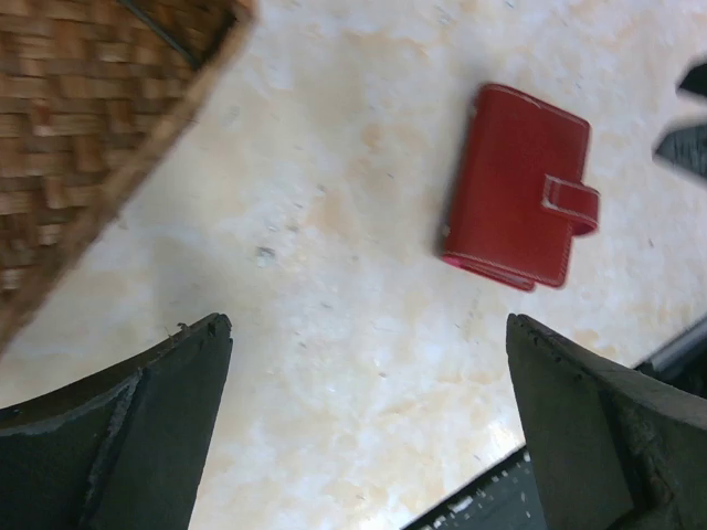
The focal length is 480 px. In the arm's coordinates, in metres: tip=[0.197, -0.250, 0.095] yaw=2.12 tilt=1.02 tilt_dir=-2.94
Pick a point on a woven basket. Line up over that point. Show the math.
Woven basket: at (48, 88)
Spot straight below the gripper: (279, 315)
Offset right in the image ≈ -0.094 m
Offset up in the image ≈ 0.087 m
Image right, in the arm's axes = (cos(yaw), sin(yaw)) = (cos(2.12), sin(2.12)) = (-0.522, 0.853)
Image up, in the arm's axes = (-sin(yaw), cos(yaw)) = (-0.853, -0.522)
Move = offset right × image right + offset up × image up = -0.094 × (-0.522, 0.853) + 0.087 × (-0.853, -0.522) = (-0.025, -0.126) m
Target = tip + move = (0.197, -0.250) + (-0.025, -0.126) = (0.172, -0.376) m
Distance to move = √((-0.025)² + (-0.126)²) = 0.128 m
Already lined up (within 0.02 m)? 0.128 ≥ 0.02, so no
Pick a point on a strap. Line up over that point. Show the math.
Strap: at (568, 199)
Spot straight below the gripper: (279, 315)
Offset right in the image ≈ 0.158 m
Offset up in the image ≈ 0.064 m
Image right, in the arm's axes = (cos(yaw), sin(yaw)) = (cos(2.12), sin(2.12)) = (-0.522, 0.853)
Image up, in the arm's axes = (-sin(yaw), cos(yaw)) = (-0.853, -0.522)
Move = offset right × image right + offset up × image up = 0.158 × (-0.522, 0.853) + 0.064 × (-0.853, -0.522) = (-0.137, 0.101) m
Target = tip + move = (0.197, -0.250) + (-0.137, 0.101) = (0.060, -0.149) m
Distance to move = √((-0.137)² + 0.101²) = 0.170 m
Already lined up (within 0.02 m)? 0.170 ≥ 0.02, so no
